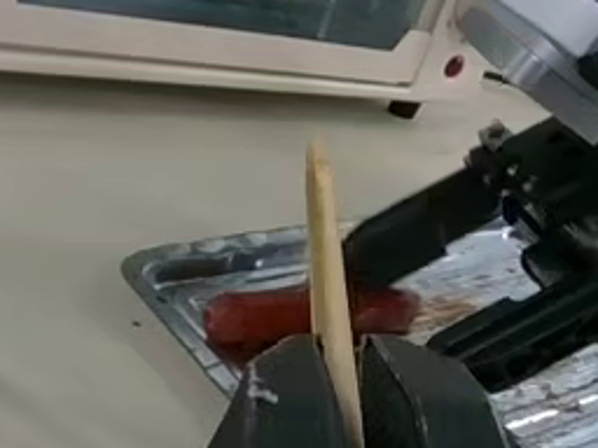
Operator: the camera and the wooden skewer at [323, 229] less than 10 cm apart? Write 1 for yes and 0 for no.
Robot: 0
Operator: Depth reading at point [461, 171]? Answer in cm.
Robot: 31.4
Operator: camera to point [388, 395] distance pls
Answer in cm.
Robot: 8.0
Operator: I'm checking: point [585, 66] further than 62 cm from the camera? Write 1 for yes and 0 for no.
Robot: 0
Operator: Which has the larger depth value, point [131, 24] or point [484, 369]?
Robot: point [131, 24]
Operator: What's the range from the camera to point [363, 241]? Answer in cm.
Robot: 31.9
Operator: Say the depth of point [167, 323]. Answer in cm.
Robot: 30.5
